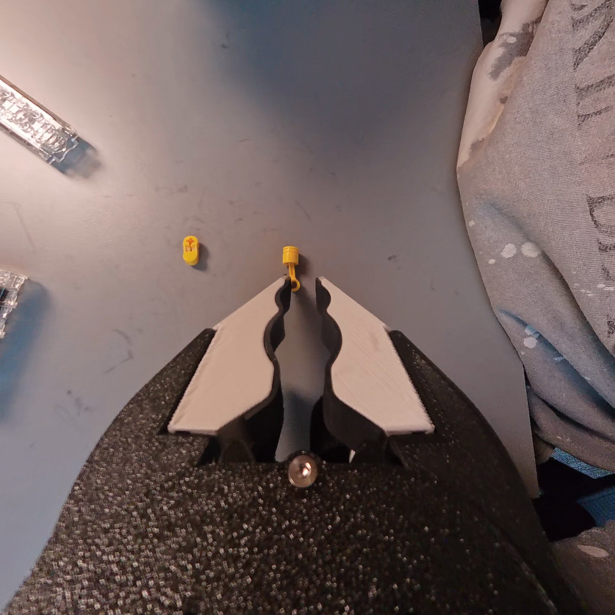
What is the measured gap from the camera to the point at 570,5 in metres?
0.137

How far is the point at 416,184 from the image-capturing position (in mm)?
181

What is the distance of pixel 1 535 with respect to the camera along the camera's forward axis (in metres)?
0.129

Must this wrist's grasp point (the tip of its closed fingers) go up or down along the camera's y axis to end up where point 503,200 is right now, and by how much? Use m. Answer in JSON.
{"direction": "up", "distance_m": 0.049}

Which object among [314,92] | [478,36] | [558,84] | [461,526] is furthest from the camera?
[478,36]

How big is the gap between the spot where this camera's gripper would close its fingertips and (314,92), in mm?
134

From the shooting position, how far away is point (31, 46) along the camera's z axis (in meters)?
0.150

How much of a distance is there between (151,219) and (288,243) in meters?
0.082

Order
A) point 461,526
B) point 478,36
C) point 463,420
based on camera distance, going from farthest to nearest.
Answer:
point 478,36, point 463,420, point 461,526

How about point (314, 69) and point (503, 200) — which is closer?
point (503, 200)

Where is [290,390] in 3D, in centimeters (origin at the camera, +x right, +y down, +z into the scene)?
(-1.0, 5.0, 15.7)

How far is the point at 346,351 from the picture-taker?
3.42 inches

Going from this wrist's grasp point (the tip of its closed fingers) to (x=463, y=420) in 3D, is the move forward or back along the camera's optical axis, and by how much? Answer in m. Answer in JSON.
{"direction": "back", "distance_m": 0.087}

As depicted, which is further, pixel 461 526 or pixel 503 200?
pixel 503 200

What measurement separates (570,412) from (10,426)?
0.344 metres

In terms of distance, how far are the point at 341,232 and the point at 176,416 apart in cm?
14.2

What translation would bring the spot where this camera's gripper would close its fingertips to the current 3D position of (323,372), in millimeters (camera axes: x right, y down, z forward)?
(10, 55, 8)

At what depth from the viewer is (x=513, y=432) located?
175mm

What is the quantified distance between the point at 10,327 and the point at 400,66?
0.296 meters

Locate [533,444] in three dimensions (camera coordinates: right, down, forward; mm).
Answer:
(186, 112, 212)

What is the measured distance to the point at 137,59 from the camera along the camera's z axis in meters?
0.159

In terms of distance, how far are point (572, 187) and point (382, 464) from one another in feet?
0.548

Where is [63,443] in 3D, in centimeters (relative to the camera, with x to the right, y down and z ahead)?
(-12.9, 7.2, 13.7)

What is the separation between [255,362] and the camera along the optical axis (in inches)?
3.24

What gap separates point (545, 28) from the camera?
146 millimetres

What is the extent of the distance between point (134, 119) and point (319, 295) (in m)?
0.156

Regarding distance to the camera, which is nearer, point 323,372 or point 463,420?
point 463,420
